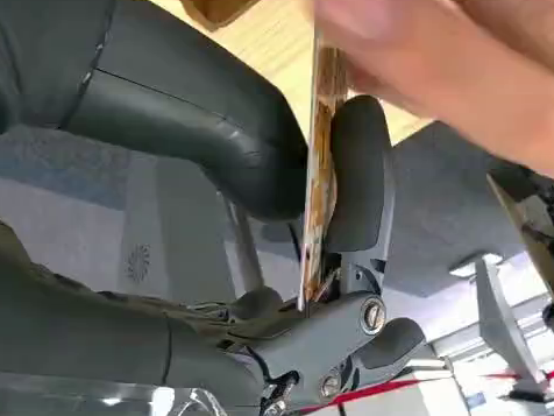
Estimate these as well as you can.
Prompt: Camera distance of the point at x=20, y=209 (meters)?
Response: 1.862

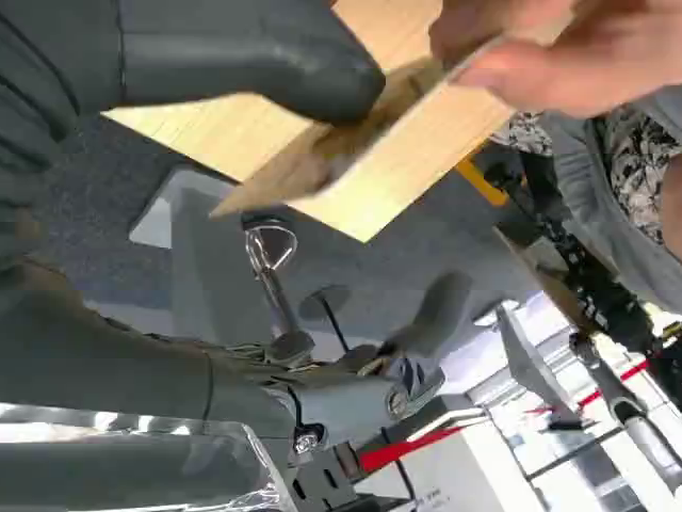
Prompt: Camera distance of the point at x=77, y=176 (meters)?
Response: 1.240

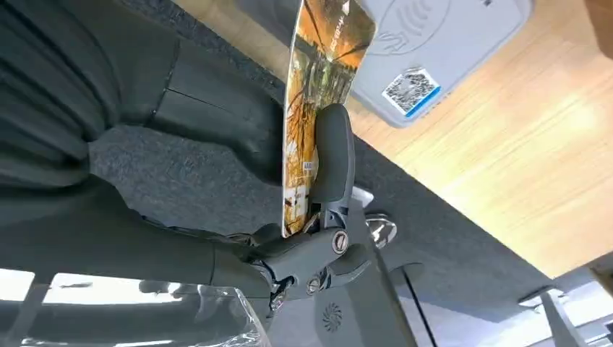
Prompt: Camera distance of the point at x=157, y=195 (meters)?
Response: 1.268

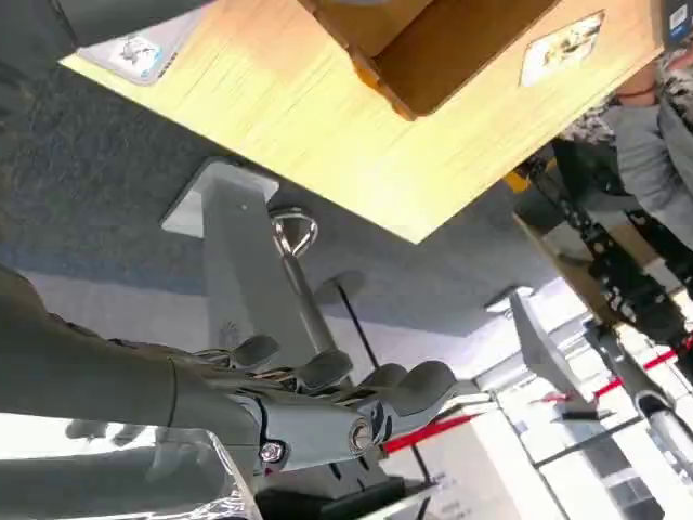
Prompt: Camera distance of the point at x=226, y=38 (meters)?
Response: 0.328

